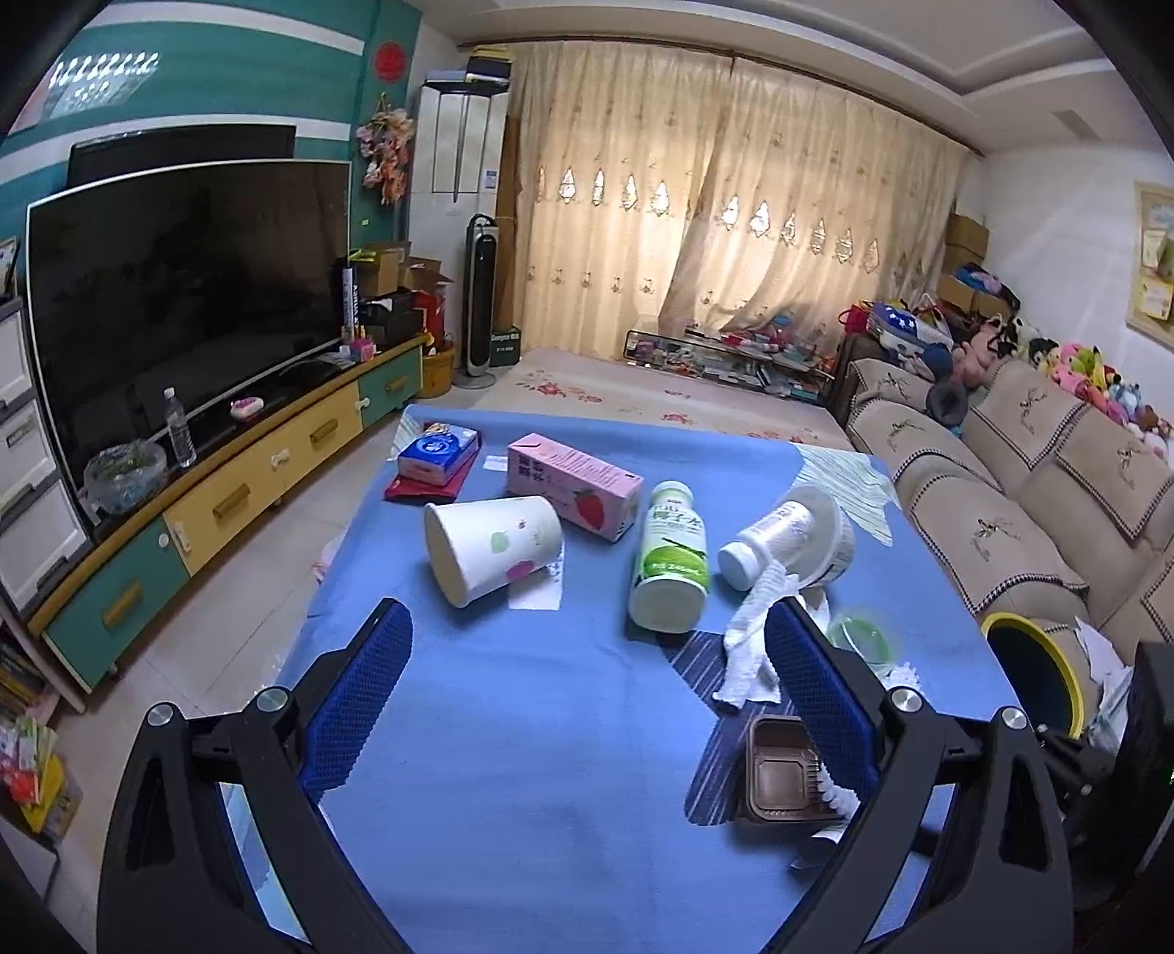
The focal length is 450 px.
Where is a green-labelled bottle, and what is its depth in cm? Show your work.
Location: (670, 561)
Endpoints: (639, 552), (708, 565)
Span in the image = √((708 − 639)² + (565 − 552)²) = 70 px
Actual span ≈ 4.8 cm
Depth = focal length × actual span ÷ span in the image = 450 × 4.8 ÷ 70 = 30.9 cm
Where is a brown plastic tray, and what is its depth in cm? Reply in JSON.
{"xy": [781, 778], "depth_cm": 21.2}
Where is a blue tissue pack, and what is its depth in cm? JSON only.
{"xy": [437, 452], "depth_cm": 41.5}
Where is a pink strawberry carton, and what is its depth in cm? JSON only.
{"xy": [573, 483], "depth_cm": 38.2}
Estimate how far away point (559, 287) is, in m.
2.752
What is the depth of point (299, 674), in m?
0.235
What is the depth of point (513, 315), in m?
2.817
